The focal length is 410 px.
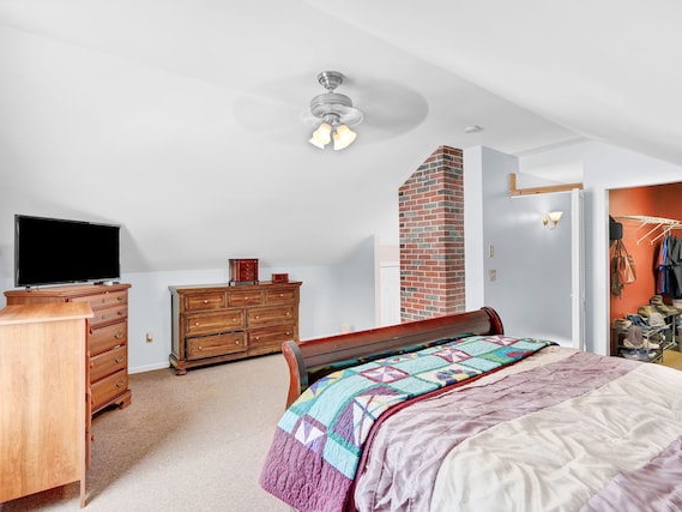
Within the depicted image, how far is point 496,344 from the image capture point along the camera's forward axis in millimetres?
2384

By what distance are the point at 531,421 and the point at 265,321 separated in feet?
12.0

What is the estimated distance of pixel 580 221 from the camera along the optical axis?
361cm

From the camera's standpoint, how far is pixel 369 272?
5.48 metres

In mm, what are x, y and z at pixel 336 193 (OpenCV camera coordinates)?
(-48, -657, 4272)

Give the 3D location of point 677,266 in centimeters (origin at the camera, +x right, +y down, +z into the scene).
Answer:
(398, 13, 470)

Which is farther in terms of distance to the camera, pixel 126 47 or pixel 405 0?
pixel 126 47

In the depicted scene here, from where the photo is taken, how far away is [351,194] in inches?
172

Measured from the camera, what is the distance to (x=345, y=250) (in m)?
5.36

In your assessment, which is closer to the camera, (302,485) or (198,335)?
(302,485)

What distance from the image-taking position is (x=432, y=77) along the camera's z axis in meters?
2.61

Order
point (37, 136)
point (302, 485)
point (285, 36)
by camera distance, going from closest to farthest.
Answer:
point (302, 485), point (285, 36), point (37, 136)

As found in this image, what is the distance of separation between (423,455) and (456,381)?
595 millimetres

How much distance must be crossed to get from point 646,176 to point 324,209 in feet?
10.1

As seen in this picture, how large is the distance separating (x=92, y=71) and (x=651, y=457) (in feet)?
10.4

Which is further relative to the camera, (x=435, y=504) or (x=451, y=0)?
(x=435, y=504)

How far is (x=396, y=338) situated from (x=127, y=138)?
7.61 feet

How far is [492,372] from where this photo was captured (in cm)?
200

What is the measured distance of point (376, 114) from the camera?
124 inches

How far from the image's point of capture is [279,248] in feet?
15.9

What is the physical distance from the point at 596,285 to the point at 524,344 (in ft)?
7.09

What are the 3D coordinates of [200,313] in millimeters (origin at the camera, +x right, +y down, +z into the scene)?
(-1478, 607, 4316)

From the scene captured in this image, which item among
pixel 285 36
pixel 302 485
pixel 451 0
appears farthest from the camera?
pixel 285 36
